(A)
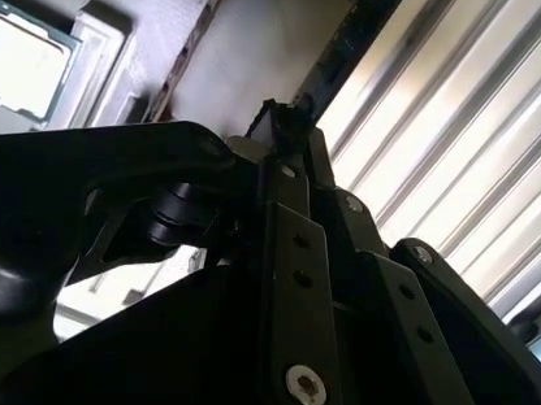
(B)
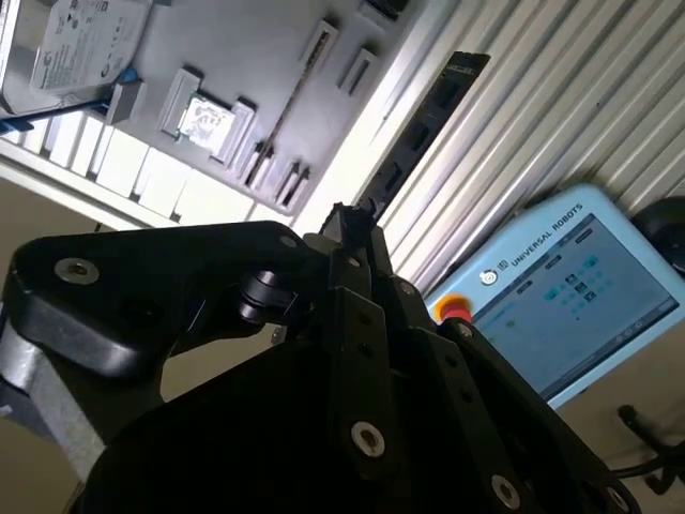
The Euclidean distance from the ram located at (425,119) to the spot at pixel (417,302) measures 6.6 centimeters.
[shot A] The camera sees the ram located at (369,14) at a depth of 13.9 centimeters.
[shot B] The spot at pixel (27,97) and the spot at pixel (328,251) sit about 21.0 centimeters from each other.
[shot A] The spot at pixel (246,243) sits 10.3 centimeters from the camera.
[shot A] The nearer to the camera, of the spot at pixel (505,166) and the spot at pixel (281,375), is the spot at pixel (281,375).
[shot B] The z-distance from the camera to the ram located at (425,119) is 14.6 centimeters.
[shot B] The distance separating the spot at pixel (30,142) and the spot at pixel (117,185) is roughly 7.6 centimeters.
